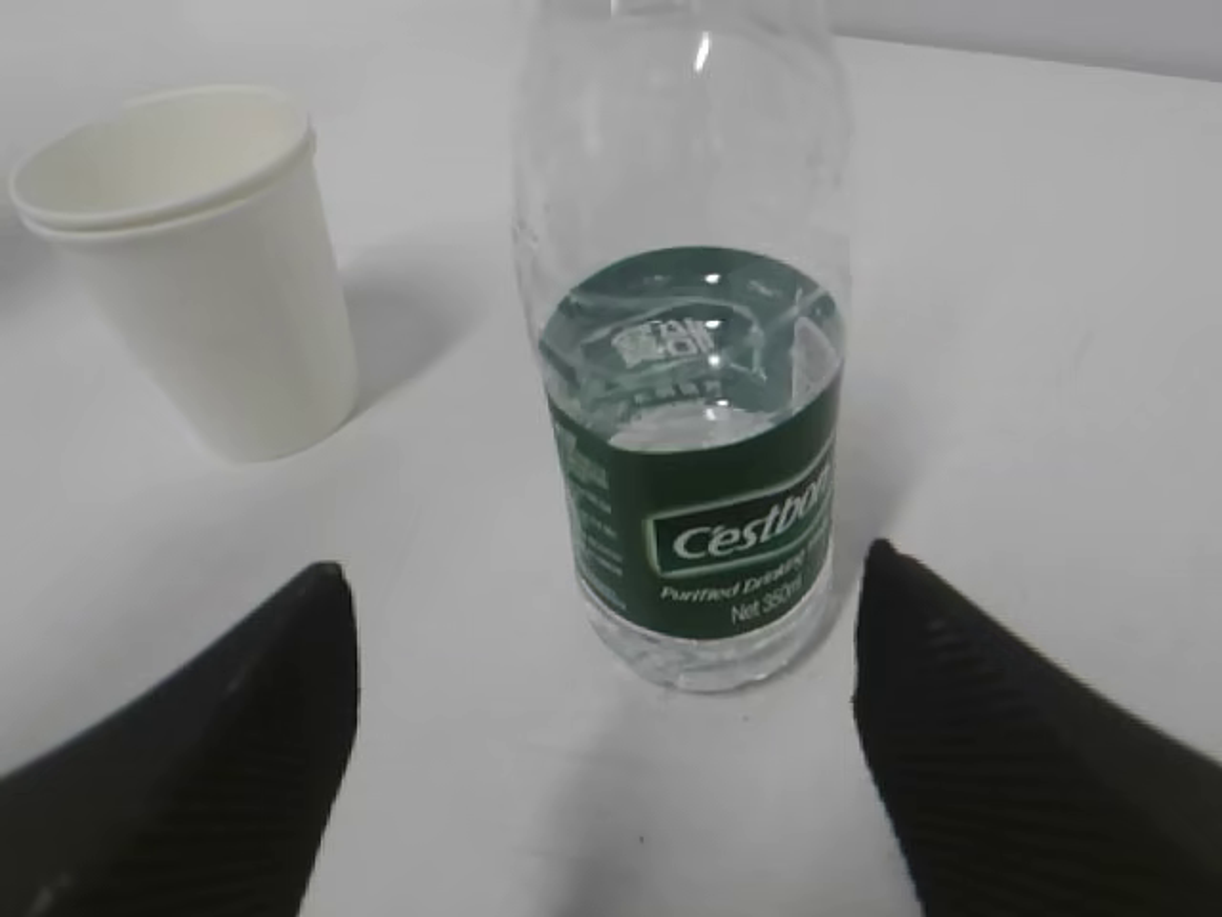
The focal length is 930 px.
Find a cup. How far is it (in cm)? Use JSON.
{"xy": [193, 266], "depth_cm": 22.7}
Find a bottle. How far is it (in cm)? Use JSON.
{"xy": [690, 381], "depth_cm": 14.5}
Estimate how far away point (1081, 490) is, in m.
0.232
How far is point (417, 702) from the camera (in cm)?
21.0
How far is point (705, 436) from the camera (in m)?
0.149
